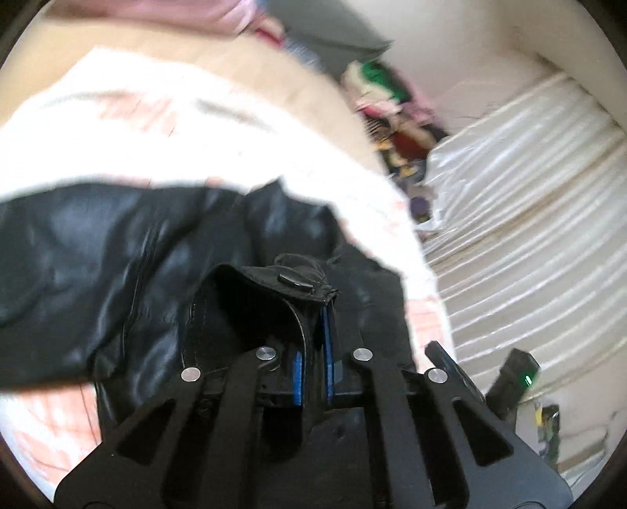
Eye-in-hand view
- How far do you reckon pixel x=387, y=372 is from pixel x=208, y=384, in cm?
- 5.9 cm
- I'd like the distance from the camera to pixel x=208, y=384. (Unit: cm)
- 6.6 cm
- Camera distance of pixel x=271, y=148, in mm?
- 426 mm
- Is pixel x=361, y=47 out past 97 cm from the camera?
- Yep
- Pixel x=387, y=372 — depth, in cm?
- 6.7 cm
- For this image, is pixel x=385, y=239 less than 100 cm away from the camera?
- Yep
